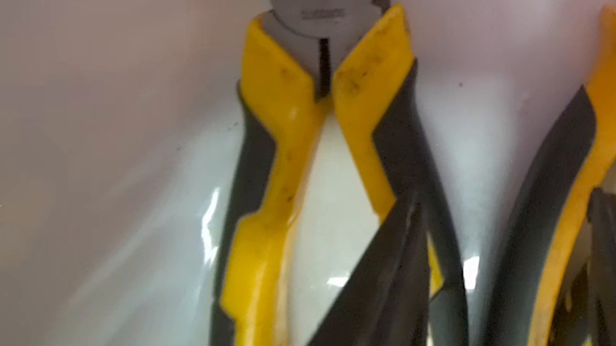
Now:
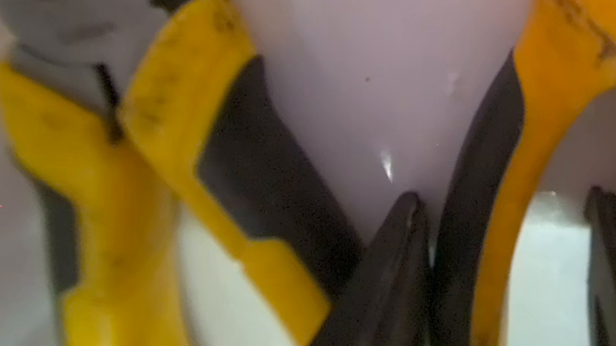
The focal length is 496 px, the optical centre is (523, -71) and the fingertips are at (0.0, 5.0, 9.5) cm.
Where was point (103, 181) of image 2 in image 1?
[300, 128]
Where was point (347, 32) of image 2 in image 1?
[460, 47]
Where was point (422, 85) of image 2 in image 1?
[501, 99]
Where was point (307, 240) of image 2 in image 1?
[420, 204]
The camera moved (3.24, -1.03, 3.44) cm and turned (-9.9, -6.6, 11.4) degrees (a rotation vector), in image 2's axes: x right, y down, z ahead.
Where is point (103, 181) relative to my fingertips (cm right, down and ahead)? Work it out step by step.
Same point in image 1: (300, 128)
Lens distortion: small
With the camera's turn undone = (300, 128) rotated by (9.9, 6.6, -11.4) degrees = (407, 59)
Parallax in x = 407 - 103 = 304 px
Pixels from centre = 407 - 523 = -116 px
Depth = (focal length * move right - pixels from centre * move ahead) / parallax = (496 * 3.24 - (-116) * 3.44) / 304 = (1607.04 - (-399.04)) / 304 = 2006.08 / 304 = 6.6 cm
Right of the camera ~ -5.6 cm
Down from the camera ~ 3.1 cm
From the fingertips = (right, down, depth) - fingertips = (-5.6, 3.1, 6.6) - (0.0, 5.0, 9.5) = (-5.6, -1.9, -2.9) cm
Would closing now pinch that exact spot? no
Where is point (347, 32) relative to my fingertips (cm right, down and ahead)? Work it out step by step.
Same point in image 1: (460, 47)
Lens distortion: small
With the camera's turn undone = (460, 47) rotated by (9.9, 6.6, -11.4) degrees = (534, -37)
Parallax in x = 534 - 347 = 187 px
Pixels from centre = 534 - 523 = 11 px
Depth = (focal length * move right - pixels from centre * move ahead) / parallax = (496 * 3.24 - 11 * 3.44) / 187 = (1607.04 - 37.84) / 187 = 1569.2 / 187 = 8.4 cm
Right of the camera = (x - centre x) * depth / focal length = (347 - 523) * 8.4 / 496 = -3.0 cm
Down from the camera = (y - centre y) * depth / focal length = (32 - (-71)) * 8.4 / 496 = 1.7 cm
From the fingertips = (right, down, depth) - fingertips = (-3.0, 1.7, 8.4) - (0.0, 5.0, 9.5) = (-3.0, -3.3, -1.1) cm
Would closing now pinch that exact spot? no
